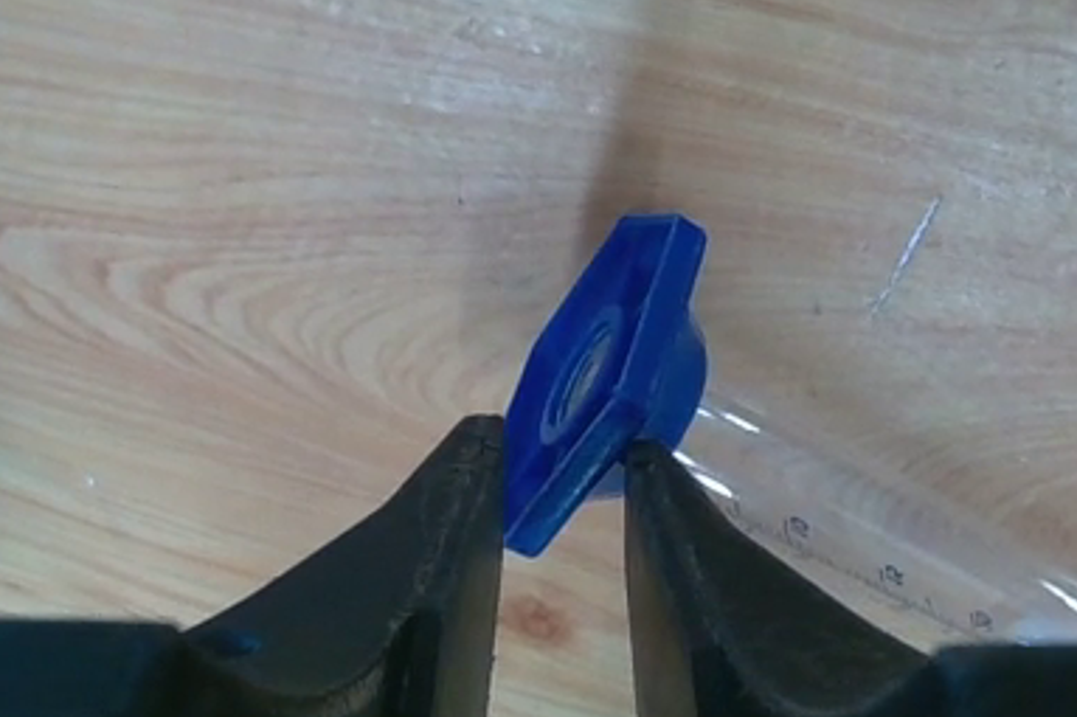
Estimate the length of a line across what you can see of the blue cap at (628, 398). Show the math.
Real size ~ 2.6 cm
Opposite edges: (531, 350), (684, 426)
Size in pixels = sqrt((684 - 531)**2 + (426 - 350)**2) = 171 px
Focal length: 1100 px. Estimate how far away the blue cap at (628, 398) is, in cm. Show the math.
Distance from the camera = focal length * real size / size in pixels = 1100 * 2.6 / 171 = 16.7 cm
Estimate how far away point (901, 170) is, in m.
0.170
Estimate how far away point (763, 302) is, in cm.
18.3
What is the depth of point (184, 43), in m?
0.177
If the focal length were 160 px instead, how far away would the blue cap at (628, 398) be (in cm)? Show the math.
Distance from the camera = focal length * real size / size in pixels = 160 * 2.6 / 171 = 2.4 cm
